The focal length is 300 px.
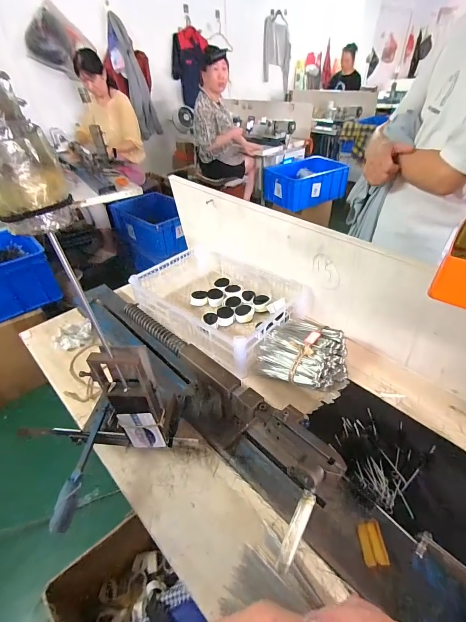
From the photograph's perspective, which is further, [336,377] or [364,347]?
[364,347]

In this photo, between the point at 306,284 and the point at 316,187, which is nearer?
the point at 306,284

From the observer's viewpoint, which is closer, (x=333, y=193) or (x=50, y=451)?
(x=50, y=451)

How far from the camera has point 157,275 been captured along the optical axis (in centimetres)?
88.5

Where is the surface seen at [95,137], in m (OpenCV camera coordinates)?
(-0.791, -0.992, 1.862)

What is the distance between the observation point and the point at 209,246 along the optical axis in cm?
98.0

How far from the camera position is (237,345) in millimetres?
640

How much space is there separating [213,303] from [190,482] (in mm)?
498

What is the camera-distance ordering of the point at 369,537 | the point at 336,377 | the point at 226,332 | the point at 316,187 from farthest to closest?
the point at 316,187, the point at 226,332, the point at 336,377, the point at 369,537

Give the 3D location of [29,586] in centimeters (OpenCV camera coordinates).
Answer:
(-67.9, 92.5, 98.3)

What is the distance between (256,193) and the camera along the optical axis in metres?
2.72

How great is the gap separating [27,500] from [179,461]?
3.418 feet

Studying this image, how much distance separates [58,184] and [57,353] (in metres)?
0.63

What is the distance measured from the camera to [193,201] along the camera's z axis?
3.058ft

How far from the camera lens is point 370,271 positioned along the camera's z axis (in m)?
0.62

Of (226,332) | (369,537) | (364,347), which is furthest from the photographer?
(226,332)

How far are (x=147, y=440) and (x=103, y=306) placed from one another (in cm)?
47.4

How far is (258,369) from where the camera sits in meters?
0.70

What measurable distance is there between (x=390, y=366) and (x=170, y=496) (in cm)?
53.9

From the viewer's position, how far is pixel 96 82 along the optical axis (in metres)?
1.92

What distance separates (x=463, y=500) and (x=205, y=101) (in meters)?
2.30

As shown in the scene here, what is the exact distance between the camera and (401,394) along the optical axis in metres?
0.63

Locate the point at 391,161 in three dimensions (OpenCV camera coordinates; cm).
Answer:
(39.1, -36.3, 76.1)
